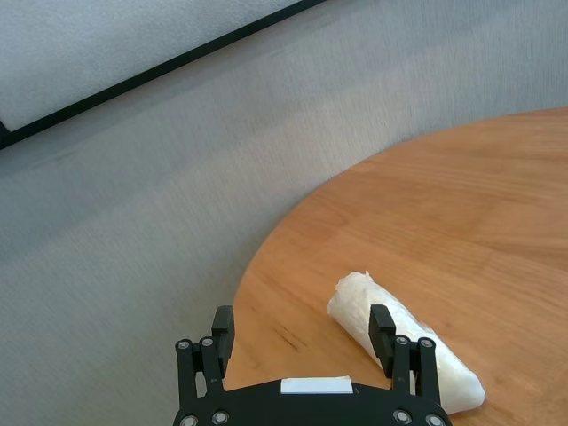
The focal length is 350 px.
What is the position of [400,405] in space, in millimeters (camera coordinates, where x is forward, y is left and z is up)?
(98, -34, -54)

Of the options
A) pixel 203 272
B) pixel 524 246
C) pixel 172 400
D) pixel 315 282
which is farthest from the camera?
pixel 172 400

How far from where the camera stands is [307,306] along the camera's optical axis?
35.5 centimetres

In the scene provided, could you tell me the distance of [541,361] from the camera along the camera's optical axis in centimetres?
23.2

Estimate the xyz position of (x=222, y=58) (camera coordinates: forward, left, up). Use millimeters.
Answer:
(440, 73, 201)

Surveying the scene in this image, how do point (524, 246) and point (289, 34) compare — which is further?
point (289, 34)

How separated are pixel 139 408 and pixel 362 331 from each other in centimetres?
52.6

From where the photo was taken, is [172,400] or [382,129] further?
[172,400]

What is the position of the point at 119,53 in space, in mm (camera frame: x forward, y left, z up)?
(383, 178, 181)

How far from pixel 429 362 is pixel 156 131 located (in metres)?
0.416

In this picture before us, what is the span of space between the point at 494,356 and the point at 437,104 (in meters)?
0.458

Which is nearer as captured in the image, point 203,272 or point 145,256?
point 145,256

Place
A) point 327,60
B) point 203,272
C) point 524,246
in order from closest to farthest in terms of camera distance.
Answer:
1. point 524,246
2. point 327,60
3. point 203,272

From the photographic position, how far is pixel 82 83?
1.249ft

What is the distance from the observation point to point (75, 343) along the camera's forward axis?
1.700 feet

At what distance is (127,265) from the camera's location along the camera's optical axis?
0.502 meters

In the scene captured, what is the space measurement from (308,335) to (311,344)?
0.035 ft

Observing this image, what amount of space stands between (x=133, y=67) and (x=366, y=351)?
0.382 metres

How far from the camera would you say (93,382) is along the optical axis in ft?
1.819

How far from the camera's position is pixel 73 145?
16.52 inches

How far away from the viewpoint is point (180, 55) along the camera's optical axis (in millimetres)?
400

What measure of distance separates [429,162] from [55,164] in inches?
19.33

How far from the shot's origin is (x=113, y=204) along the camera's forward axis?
1.518 feet
